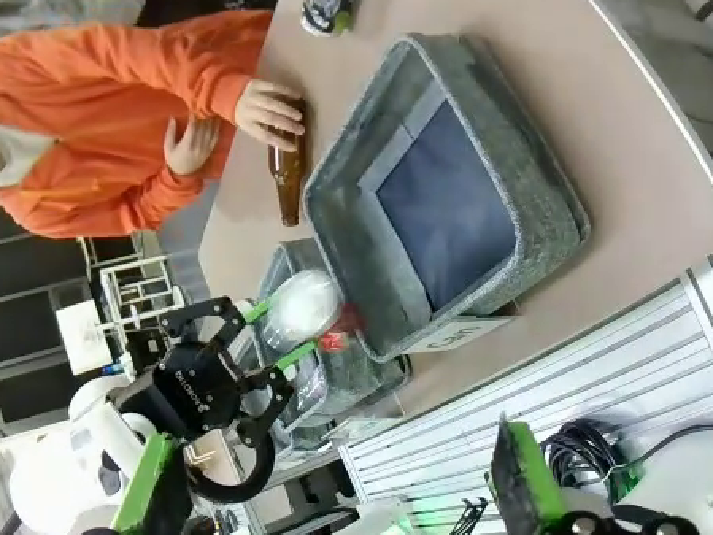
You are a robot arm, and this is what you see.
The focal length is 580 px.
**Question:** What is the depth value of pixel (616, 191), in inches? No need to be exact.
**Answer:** ~16in

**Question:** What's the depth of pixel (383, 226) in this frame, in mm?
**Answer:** ~678mm

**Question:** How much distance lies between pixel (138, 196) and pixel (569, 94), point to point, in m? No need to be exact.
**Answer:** ~0.90m

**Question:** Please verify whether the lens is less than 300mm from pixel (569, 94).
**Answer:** no

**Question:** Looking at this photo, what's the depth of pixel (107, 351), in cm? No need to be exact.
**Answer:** ~493cm

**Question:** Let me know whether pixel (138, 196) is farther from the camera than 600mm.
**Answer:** yes

